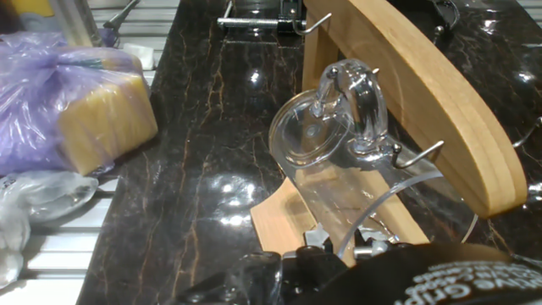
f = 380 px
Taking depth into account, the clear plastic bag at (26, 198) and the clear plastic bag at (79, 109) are 9.3 cm apart.
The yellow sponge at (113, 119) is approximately 10.2 cm in width.
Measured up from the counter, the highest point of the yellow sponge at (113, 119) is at 9.0 cm.
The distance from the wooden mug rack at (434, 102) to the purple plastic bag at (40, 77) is 33.9 cm.
